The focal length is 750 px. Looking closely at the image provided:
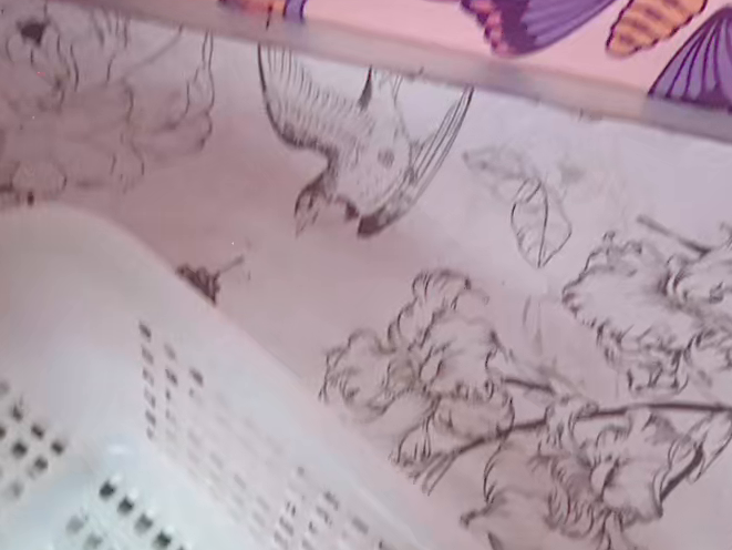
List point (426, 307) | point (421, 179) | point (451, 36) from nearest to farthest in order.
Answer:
point (426, 307), point (421, 179), point (451, 36)

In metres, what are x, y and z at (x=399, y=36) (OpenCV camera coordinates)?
(0.020, -0.123, 0.416)

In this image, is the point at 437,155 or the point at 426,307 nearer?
the point at 426,307

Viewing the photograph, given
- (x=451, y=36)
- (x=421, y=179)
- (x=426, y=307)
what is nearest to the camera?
(x=426, y=307)

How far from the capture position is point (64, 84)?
378 mm

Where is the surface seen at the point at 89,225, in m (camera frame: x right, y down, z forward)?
(-0.079, -0.013, 0.224)

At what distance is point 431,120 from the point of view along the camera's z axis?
37.8cm

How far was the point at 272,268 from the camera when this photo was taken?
1.119ft

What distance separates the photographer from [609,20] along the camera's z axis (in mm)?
381

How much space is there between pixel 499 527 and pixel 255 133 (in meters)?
0.205

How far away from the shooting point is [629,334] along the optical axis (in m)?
0.335

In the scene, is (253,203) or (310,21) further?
(310,21)

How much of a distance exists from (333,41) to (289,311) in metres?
0.153

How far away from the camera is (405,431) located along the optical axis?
31.2cm

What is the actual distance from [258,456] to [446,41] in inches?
10.40

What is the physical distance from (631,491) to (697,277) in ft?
0.346

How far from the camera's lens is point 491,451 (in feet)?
1.015

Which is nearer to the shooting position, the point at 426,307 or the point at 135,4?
the point at 426,307

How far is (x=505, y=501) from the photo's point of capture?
30.2cm

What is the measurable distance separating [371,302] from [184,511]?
11.2 cm

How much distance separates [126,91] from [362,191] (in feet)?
0.411

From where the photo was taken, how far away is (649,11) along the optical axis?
370mm

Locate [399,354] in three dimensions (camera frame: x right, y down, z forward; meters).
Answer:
(0.016, 0.032, 0.326)
